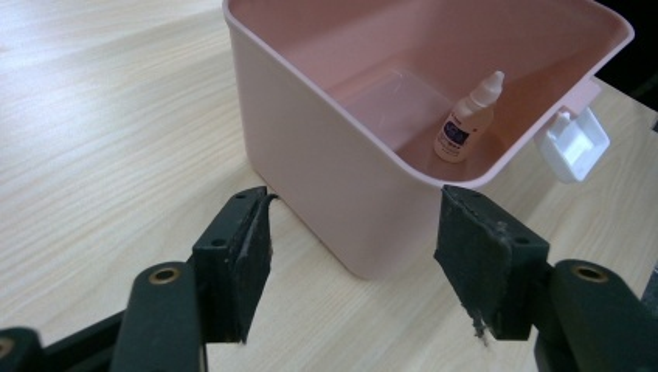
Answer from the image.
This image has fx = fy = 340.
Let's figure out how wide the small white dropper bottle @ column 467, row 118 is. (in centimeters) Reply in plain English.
The real width of the small white dropper bottle @ column 467, row 118 is roughly 2.8 centimeters.
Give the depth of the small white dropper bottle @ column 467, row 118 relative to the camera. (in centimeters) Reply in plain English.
Along the camera's viewing axis, the small white dropper bottle @ column 467, row 118 is 25.5 centimeters out.
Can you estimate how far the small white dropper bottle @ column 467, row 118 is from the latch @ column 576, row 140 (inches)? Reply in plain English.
The latch @ column 576, row 140 and the small white dropper bottle @ column 467, row 118 are 3.6 inches apart.
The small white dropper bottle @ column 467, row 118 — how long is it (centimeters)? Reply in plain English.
Taking its longest dimension, the small white dropper bottle @ column 467, row 118 measures about 8.1 centimeters.
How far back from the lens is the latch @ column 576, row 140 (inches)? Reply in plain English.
The range from the camera to the latch @ column 576, row 140 is 6.7 inches.
